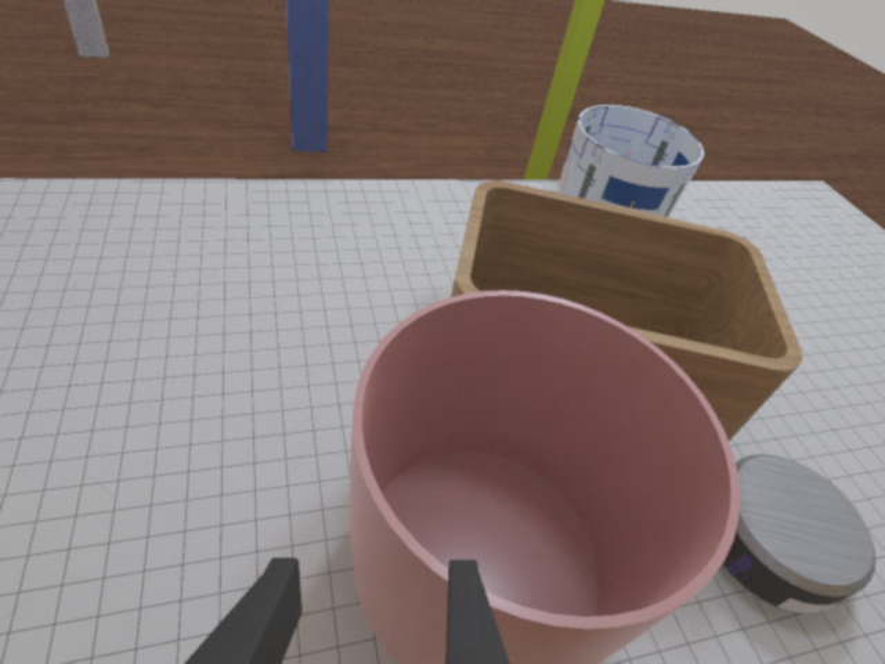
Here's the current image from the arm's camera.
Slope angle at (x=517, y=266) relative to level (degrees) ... 90 deg
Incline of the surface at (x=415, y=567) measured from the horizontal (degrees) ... 90 deg
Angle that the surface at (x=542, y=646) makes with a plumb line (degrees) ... 1 deg
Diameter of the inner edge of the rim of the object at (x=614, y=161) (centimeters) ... 11.4 cm
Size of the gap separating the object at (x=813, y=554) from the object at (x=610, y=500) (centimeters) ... 6.8 cm
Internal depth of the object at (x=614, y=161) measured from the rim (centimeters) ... 8.6 cm
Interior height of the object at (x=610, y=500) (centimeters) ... 12.6 cm
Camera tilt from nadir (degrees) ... 45 deg
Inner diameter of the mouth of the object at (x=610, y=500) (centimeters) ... 14.2 cm
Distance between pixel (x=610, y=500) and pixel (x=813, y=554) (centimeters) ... 11.3 cm
